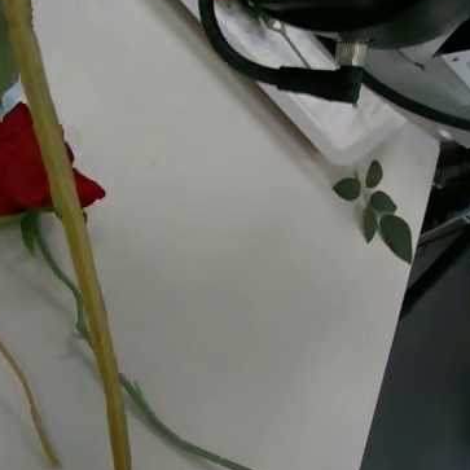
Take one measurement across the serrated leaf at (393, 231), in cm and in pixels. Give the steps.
True size ≈ 6.5 cm
Opposite edges: (383, 217), (411, 254)
Apparent size = sqrt((411 - 383)^2 + (254 - 217)^2) = 46 px
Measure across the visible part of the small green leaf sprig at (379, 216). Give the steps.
True size ≈ 13.1 cm
Opposite edges: (356, 176), (405, 262)
Apparent size = sqrt((405 - 356)^2 + (262 - 176)^2) = 99 px
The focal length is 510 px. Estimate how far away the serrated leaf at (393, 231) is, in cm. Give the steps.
Depth = focal length * true size / apparent size = 510 * 6.5 / 46 = 72.1 cm
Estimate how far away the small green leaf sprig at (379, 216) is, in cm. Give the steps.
Depth = focal length * true size / apparent size = 510 * 13.1 / 99 = 67.5 cm
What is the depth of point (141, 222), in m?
0.422
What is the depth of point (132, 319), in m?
0.376
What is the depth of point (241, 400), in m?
0.405
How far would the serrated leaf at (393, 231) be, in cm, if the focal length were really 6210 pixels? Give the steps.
Depth = focal length * true size / apparent size = 6210 * 6.5 / 46 = 877.5 cm
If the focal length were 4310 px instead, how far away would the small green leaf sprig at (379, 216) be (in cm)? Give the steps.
Depth = focal length * true size / apparent size = 4310 * 13.1 / 99 = 570.3 cm
